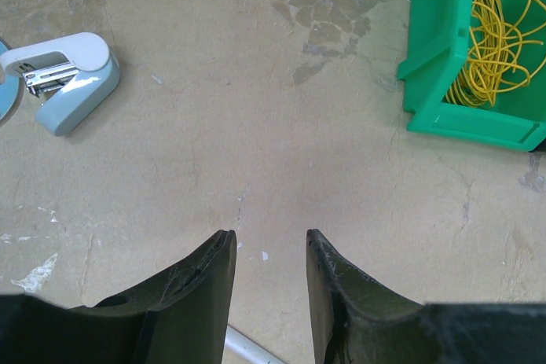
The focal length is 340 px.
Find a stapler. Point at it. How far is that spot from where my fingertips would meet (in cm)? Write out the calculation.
Where the fingertips would meet: pixel (270, 237), depth ≈ 14.8 cm
Stapler: pixel (68, 64), depth ≈ 21.9 cm
Ahead = object depth - fingertip depth = 21.9 - 14.8 = 7.1 cm
Right of the fingertips ≈ -13.6 cm
Down from the fingertips ≈ -10.0 cm
Distance = √(ahead² + right² + down²) = √(7.1² + (-13.6)² + (-10.0)²) = 18.3 cm
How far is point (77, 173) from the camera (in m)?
0.24
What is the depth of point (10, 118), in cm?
22.9
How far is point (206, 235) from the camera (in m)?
0.25
